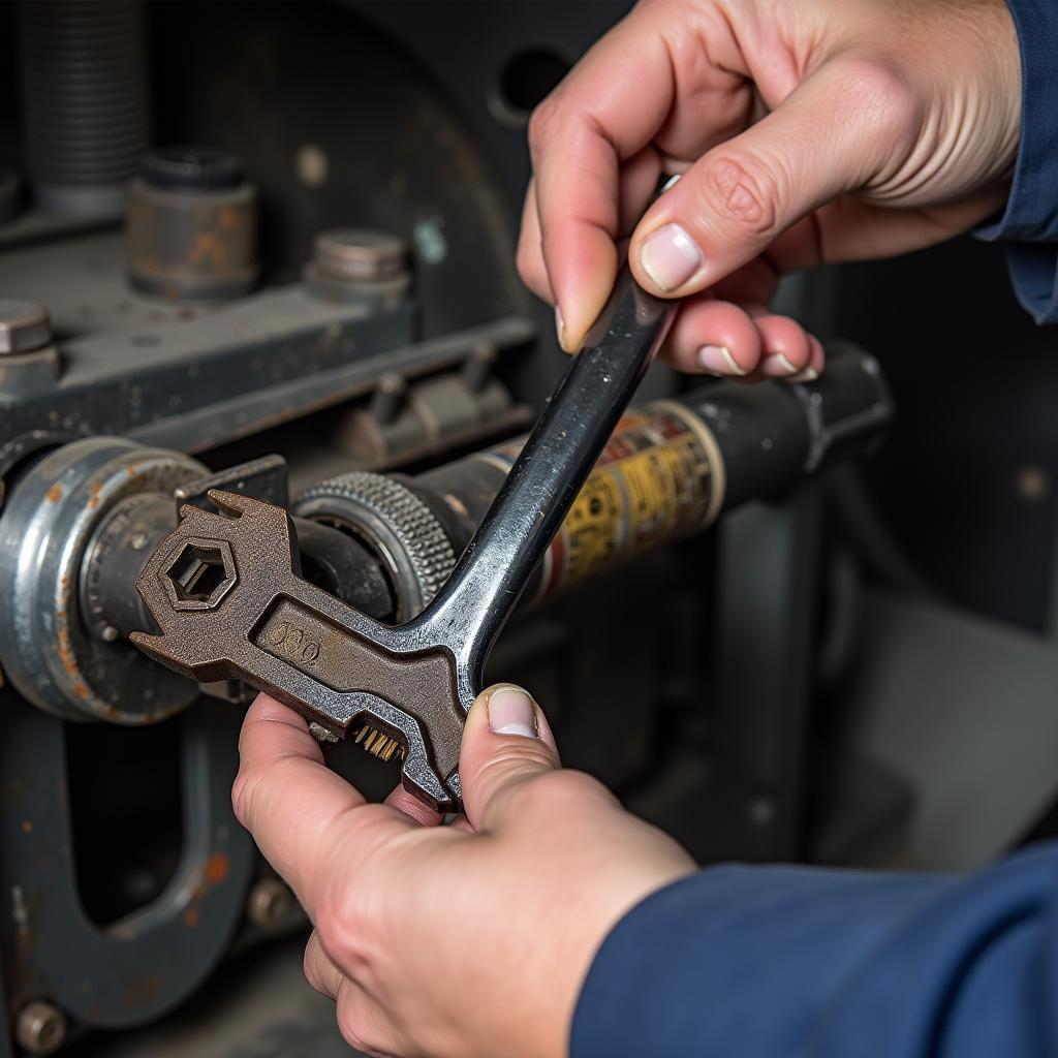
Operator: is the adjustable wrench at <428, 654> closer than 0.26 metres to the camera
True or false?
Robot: false
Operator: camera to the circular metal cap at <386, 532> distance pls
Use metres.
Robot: roughly 0.622 metres
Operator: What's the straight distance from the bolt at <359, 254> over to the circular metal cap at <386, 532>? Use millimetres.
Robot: roughly 188 millimetres
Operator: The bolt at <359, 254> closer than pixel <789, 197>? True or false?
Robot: false
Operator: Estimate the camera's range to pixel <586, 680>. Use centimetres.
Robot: roughly 88.1 centimetres
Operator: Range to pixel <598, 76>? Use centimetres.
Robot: roughly 71.5 centimetres
